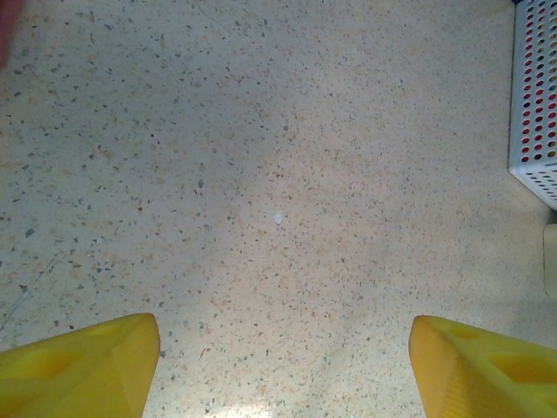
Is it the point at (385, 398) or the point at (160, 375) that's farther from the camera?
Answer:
the point at (385, 398)
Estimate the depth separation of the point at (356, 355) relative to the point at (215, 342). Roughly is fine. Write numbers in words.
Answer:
seven centimetres
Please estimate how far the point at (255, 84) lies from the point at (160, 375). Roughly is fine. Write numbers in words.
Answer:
twenty centimetres
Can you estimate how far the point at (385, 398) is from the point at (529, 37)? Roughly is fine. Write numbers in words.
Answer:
fifty-seven centimetres
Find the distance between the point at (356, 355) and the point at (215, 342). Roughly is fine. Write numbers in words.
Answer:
thirteen centimetres
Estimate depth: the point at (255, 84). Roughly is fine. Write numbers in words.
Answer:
twenty-five centimetres
